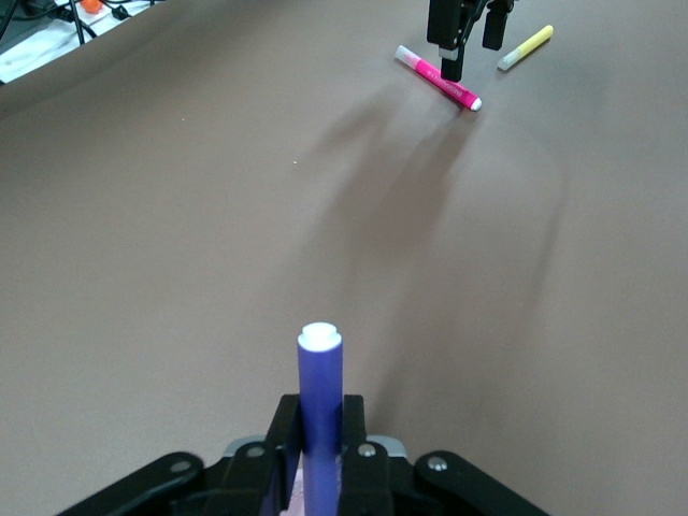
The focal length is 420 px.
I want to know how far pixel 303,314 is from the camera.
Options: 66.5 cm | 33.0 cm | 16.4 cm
33.0 cm
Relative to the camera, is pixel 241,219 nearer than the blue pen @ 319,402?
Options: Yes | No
No
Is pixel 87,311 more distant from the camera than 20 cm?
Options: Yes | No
Yes
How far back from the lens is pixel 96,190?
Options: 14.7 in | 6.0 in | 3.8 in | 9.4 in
14.7 in
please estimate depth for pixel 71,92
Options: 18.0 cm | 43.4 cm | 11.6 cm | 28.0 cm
43.4 cm
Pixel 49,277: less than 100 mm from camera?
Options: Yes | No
No
